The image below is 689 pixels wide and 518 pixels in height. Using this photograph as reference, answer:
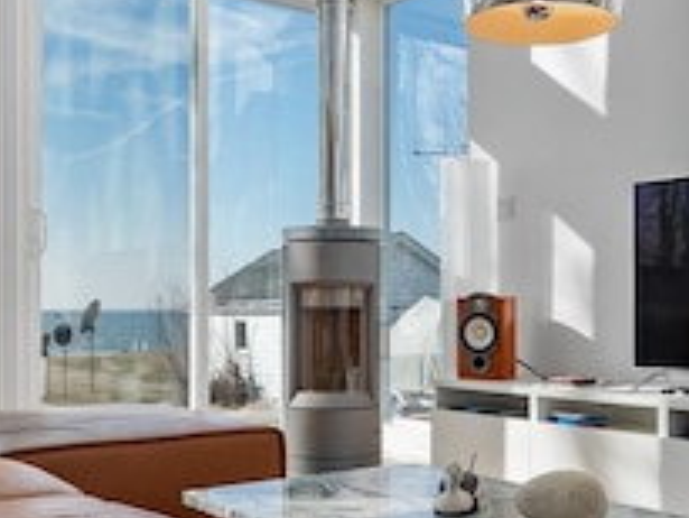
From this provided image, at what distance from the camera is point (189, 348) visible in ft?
17.4

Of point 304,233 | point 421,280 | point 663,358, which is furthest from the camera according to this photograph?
point 421,280

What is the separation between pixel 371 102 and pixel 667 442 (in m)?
3.06

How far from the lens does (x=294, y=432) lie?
4.58 meters

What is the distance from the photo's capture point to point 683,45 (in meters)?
3.99

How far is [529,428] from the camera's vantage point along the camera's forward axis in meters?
3.95

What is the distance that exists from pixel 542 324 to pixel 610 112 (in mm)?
999

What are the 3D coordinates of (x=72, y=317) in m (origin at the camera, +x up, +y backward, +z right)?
(-0.29, -4.94, -1.29)

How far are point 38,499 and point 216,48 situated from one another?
364 centimetres

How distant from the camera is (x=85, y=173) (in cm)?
501

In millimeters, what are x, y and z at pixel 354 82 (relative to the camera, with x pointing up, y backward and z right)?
(999, -5846, 78)

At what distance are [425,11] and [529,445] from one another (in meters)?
2.67

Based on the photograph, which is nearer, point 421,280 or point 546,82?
point 546,82

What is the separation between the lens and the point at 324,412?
4535 mm

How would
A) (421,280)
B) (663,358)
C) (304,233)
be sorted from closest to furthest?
(663,358) < (304,233) < (421,280)

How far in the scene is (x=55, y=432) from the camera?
3056 mm

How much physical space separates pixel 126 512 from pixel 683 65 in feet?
9.63

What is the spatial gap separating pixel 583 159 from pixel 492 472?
1.43m

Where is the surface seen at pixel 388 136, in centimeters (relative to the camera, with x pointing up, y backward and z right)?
(70, -584, 27)

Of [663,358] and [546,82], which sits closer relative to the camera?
[663,358]

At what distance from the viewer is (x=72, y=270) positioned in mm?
4953

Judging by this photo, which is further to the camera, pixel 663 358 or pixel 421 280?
pixel 421 280

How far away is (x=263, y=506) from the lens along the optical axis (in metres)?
2.26
